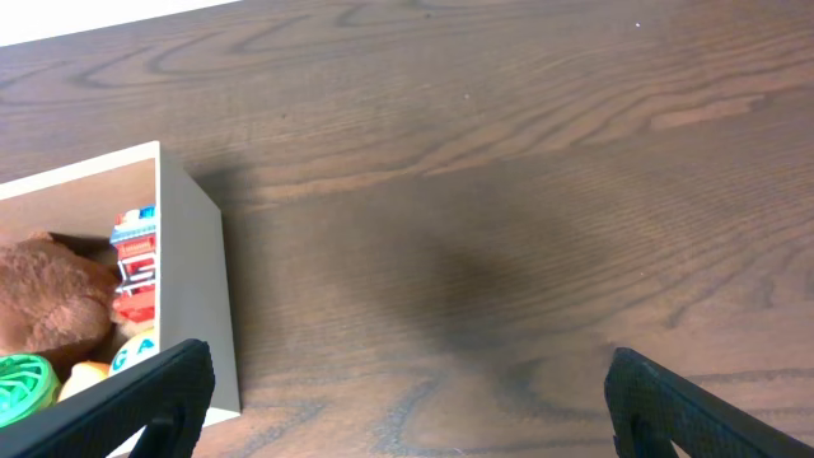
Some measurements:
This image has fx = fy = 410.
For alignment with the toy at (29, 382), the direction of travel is left.
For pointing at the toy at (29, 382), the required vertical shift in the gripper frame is down.
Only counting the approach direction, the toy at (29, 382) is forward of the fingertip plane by 4.6 in.
